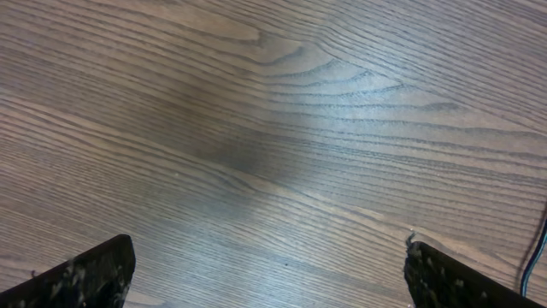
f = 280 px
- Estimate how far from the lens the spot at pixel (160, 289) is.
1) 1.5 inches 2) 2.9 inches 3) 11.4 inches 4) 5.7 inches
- 3) 11.4 inches
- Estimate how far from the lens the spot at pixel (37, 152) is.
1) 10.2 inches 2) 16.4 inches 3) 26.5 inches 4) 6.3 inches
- 1) 10.2 inches
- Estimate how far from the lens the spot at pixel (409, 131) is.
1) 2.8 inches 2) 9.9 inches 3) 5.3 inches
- 2) 9.9 inches
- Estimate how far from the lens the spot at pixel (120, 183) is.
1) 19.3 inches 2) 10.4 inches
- 2) 10.4 inches
